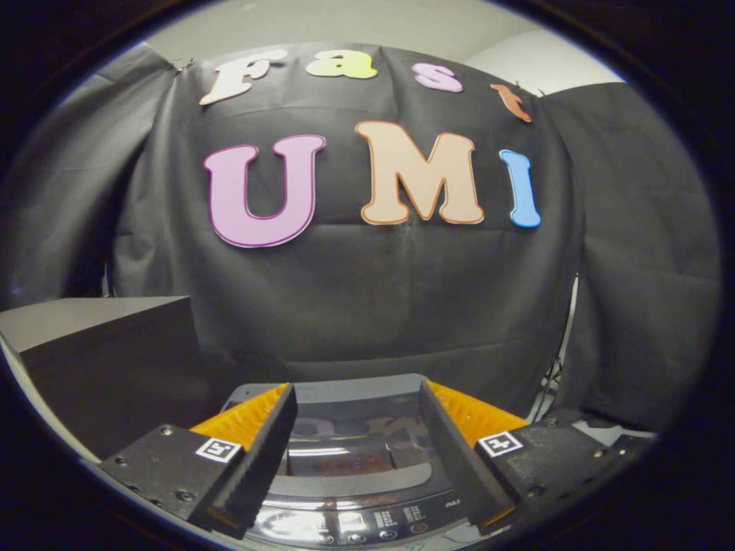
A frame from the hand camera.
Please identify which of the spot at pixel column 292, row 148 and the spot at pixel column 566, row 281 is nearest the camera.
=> The spot at pixel column 292, row 148
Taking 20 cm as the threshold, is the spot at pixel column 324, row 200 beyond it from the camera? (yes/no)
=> Yes
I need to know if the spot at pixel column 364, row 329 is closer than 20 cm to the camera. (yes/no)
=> No
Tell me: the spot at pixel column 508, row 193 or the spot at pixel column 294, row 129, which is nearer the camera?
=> The spot at pixel column 294, row 129
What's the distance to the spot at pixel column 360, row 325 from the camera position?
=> 56.9 cm
